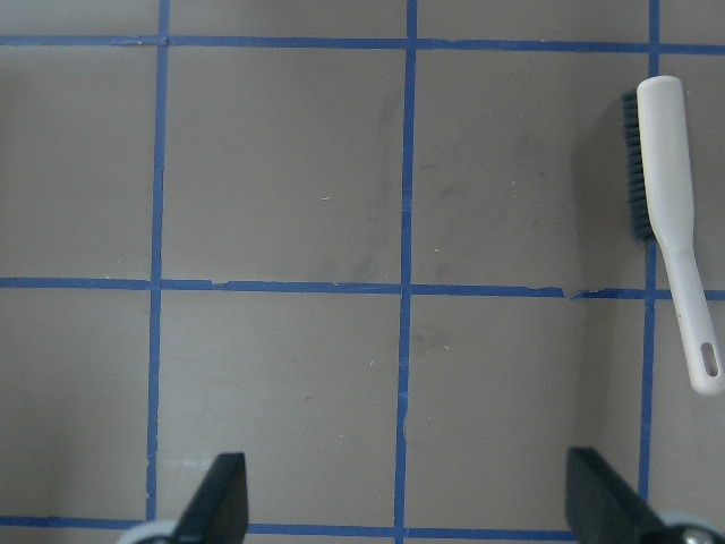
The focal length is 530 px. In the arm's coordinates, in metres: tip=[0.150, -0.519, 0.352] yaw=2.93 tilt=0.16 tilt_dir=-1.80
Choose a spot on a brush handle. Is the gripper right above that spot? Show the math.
Brush handle: pixel (704, 357)
Going straight down, the gripper lands at: (380, 353)
Error right in the image ≈ 0.261 m
Error up in the image ≈ -0.001 m
Image right, in the arm's axes = (cos(yaw), sin(yaw)) = (cos(2.93), sin(2.93)) = (-0.978, 0.210)
Image up, in the arm's axes = (-sin(yaw), cos(yaw)) = (-0.210, -0.978)
Move = error right · image right + error up · image up = 0.261 · (-0.978, 0.210) + (-0.001) · (-0.210, -0.978) = (-0.255, 0.056) m
New position = tip + move = (0.150, -0.519) + (-0.255, 0.056) = (-0.105, -0.463) m
Distance to move = √((-0.255)² + 0.056²) = 0.261 m
Lined up (within 0.02 m)? 0.261 ≥ 0.02, so no
